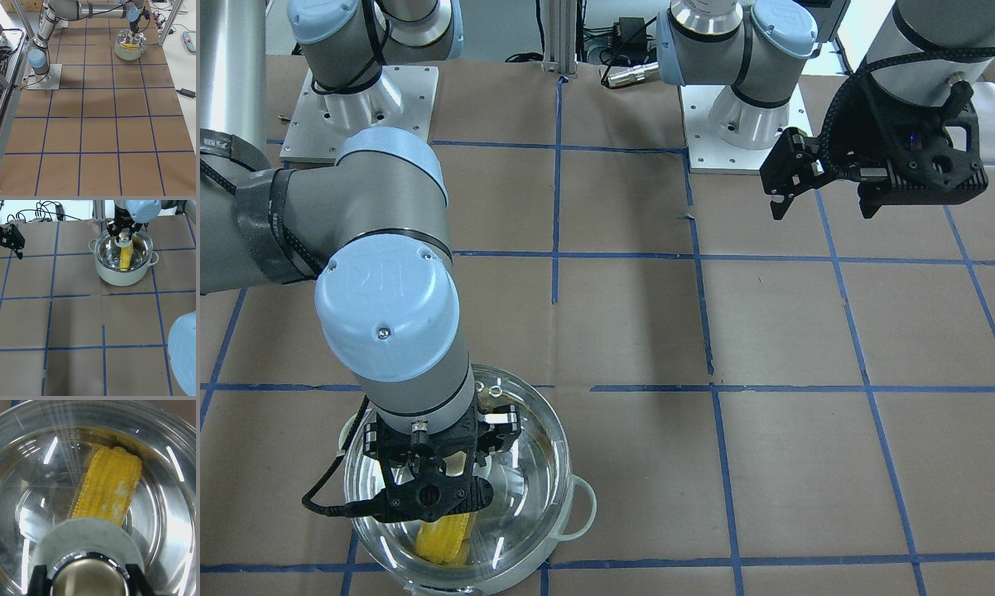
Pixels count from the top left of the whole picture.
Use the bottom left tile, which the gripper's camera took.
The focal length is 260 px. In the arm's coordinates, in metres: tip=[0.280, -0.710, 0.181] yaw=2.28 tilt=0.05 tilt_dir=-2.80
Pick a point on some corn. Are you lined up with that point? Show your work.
Corn: at (110, 486)
Spot straight below the gripper: (86, 580)
Offset right in the image ~ 0.031 m
Offset up in the image ~ 0.053 m
Image right, in the arm's axes = (cos(yaw), sin(yaw)) = (cos(2.28), sin(2.28)) = (-0.651, 0.759)
Image up, in the arm's axes = (-sin(yaw), cos(yaw)) = (-0.759, -0.651)
Move = offset right * image right + offset up * image up = 0.031 * (-0.651, 0.759) + 0.053 * (-0.759, -0.651) = (-0.060, -0.011) m
Target = tip + move = (0.280, -0.710) + (-0.060, -0.011) = (0.220, -0.721) m
Distance to move = sqrt((-0.060)**2 + (-0.011)**2) = 0.061 m
Lined up (within 0.02 m)? 0.061 >= 0.02, so no
